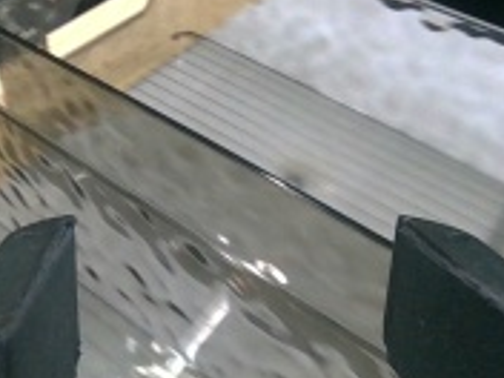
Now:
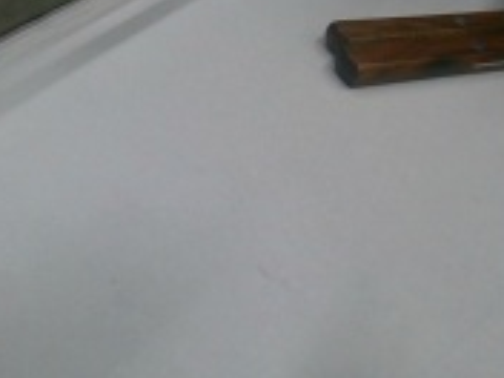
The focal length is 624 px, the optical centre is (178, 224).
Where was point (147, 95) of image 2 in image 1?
out of view
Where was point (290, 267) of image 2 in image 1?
out of view
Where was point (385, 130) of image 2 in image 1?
out of view
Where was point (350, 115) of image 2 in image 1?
out of view
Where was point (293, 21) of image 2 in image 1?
out of view
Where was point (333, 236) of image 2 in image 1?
out of view
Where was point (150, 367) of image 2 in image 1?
out of view
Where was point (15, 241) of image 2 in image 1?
out of view
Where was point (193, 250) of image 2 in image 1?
out of view
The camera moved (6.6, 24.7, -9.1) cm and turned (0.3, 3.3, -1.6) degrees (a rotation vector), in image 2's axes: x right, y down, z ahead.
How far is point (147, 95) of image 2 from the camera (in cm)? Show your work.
Same point in image 1: out of view, so can't triangulate
Depth by eye ~ 22.1 cm
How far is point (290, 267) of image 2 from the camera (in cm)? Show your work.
Same point in image 1: out of view, so can't triangulate
Depth by eye ~ 17.9 cm
